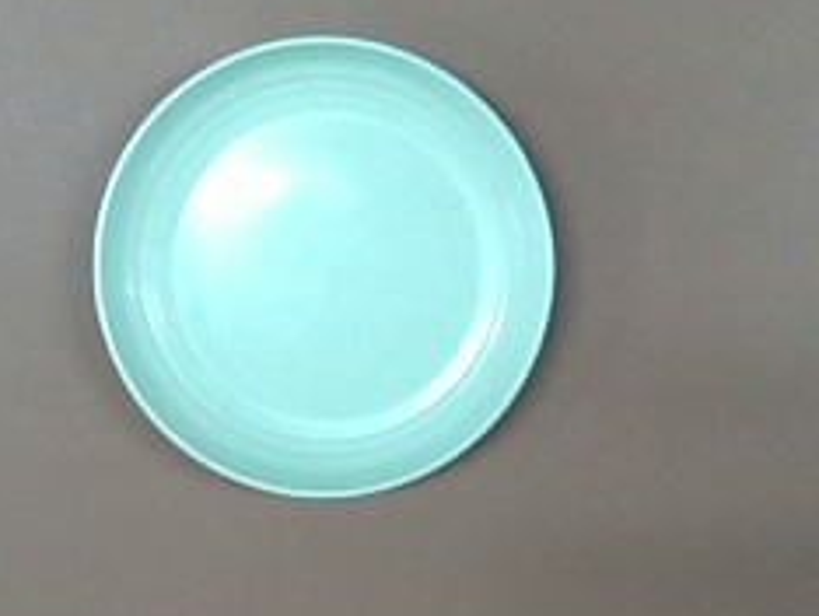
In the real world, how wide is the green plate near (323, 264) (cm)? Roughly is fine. 20 cm.
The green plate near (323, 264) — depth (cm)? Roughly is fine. 61 cm.
